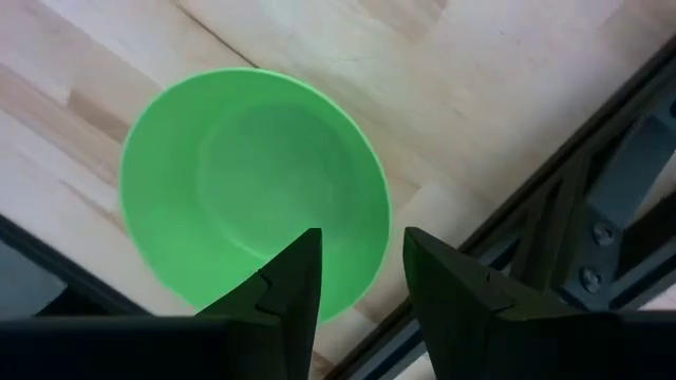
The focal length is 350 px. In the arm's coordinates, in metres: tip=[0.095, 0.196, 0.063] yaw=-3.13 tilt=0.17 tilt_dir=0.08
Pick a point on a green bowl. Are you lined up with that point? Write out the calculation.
Green bowl: at (251, 168)
Going straight down, the gripper lands at: (381, 181)
Offset right in the picture ≈ -0.069 m
Offset up in the picture ≈ 0.001 m
Picture right, in the arm's axes = (cos(yaw), sin(yaw)) = (cos(-3.13), sin(-3.13)) = (-1.000, -0.012)
Picture up, in the arm's axes = (-sin(yaw), cos(yaw)) = (0.012, -1.000)
Move = offset right × picture right + offset up × picture up = -0.069 × (-1.000, -0.012) + 0.001 × (0.012, -1.000) = (0.069, 0.000) m
Goal = tip + move = (0.095, 0.196) + (0.069, 0.000) = (0.164, 0.196) m
Distance to move = √(0.069² + 0.000²) = 0.069 m
Lined up (within 0.02 m)? 0.069 ≥ 0.02, so no
